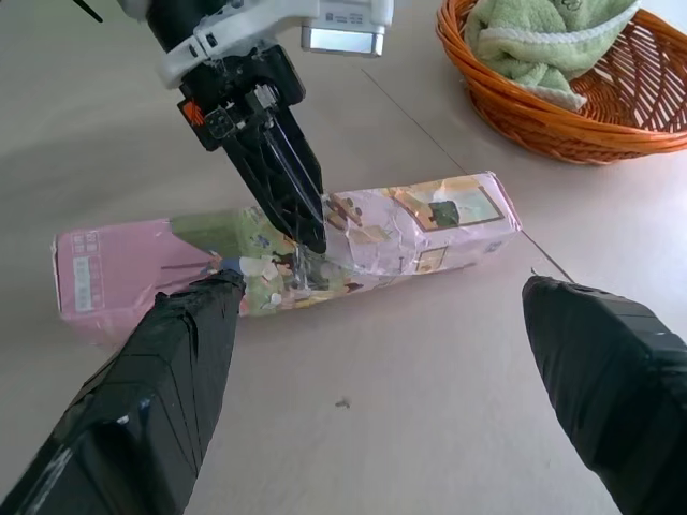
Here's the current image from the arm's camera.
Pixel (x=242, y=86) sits 18.8 centimeters from the camera.
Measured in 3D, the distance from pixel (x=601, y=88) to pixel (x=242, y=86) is 40.4 centimeters.
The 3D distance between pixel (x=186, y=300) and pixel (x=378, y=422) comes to 18.3 centimeters.
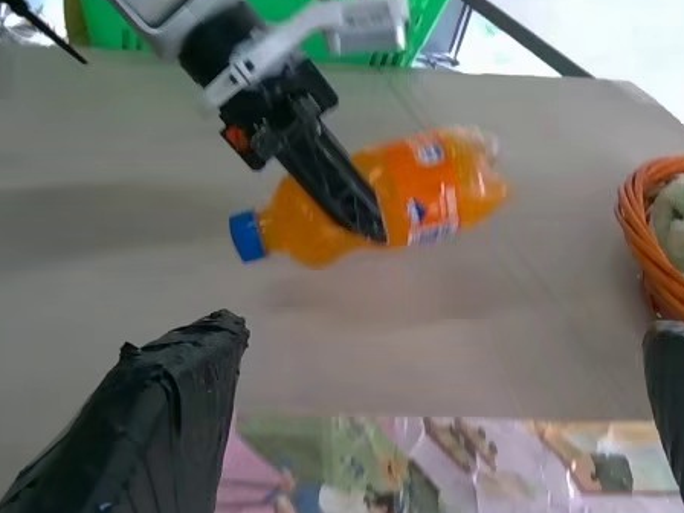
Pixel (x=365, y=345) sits 34.6 centimeters from the camera.
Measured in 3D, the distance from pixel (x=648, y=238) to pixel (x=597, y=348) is 7.9 centimeters.
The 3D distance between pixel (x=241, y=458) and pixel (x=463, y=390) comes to 15.4 centimeters.
